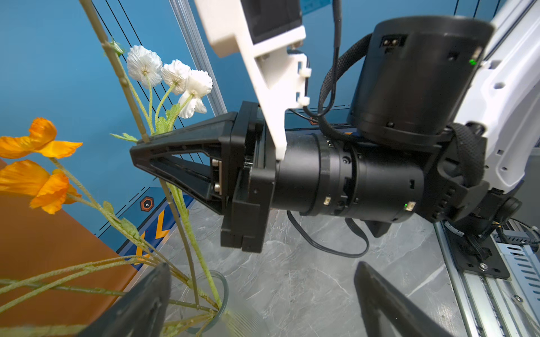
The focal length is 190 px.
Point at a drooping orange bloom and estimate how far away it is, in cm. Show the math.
Location: (44, 134)
Opposite edges: (41, 118), (41, 153)
Size in pixels = 153 - 118 = 35 px
Physical size ≈ 3.1 cm
Depth = focal length × physical size / size in pixels = 190 × 3.1 / 35 = 16.8 cm
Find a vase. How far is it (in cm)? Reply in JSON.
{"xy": [237, 321], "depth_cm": 26.2}
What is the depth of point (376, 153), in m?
0.133
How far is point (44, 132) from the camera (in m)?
0.176
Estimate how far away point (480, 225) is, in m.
0.365
